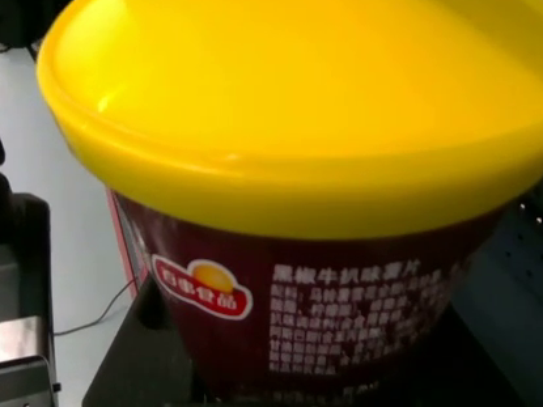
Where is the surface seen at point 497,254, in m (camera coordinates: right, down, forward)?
(0.220, 0.050, 0.430)

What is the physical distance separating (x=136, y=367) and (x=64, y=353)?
1413mm

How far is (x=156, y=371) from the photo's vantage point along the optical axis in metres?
0.073

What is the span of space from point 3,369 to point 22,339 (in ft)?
0.113

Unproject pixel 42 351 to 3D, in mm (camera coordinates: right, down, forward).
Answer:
(-249, 161, 441)

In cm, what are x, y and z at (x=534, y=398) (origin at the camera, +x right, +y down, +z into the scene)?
(20.4, 15.2, 34.0)

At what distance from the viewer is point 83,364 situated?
49.29 inches

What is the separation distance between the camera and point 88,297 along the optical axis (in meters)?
1.415

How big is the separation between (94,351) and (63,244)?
0.487 metres

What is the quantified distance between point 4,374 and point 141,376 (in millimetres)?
458

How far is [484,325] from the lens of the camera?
38.0 centimetres

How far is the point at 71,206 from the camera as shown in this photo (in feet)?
5.588

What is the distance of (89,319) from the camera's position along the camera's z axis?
1.357 meters

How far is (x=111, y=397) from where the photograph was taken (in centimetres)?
6.9

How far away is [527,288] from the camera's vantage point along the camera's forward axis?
0.405 meters

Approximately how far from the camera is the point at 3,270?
1.640ft

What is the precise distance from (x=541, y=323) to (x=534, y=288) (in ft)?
0.106
